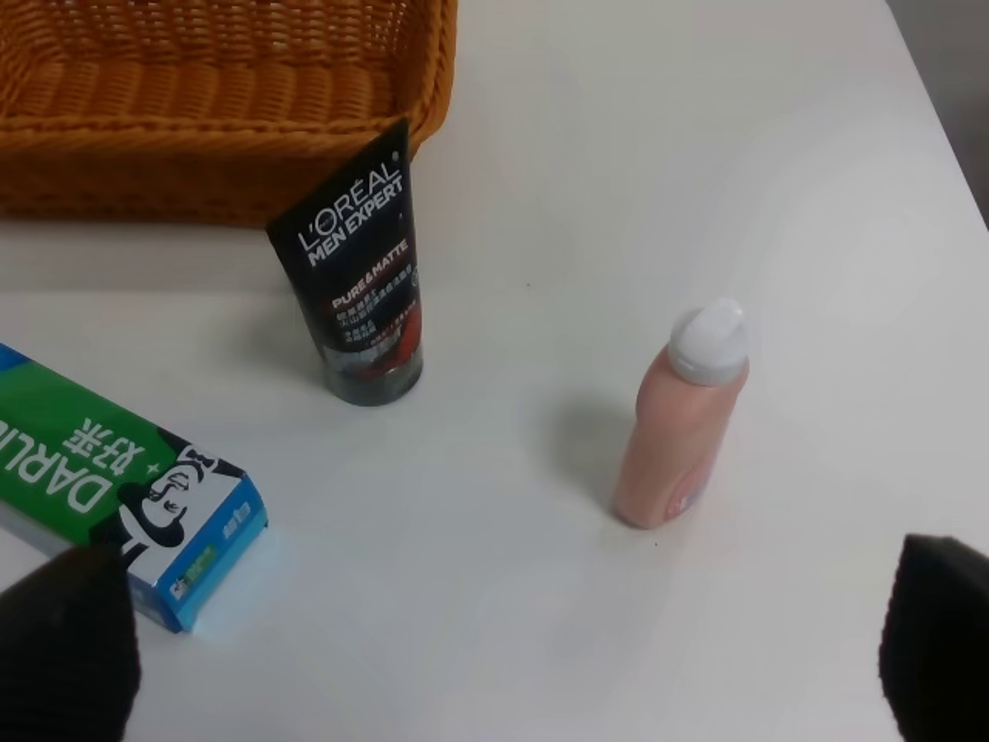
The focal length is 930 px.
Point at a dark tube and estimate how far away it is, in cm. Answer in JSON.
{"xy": [357, 277], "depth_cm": 37.6}
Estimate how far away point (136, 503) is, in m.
0.362
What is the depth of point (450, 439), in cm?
43.0
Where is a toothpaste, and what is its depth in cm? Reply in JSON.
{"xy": [116, 496], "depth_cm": 36.4}
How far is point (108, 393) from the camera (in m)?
0.445
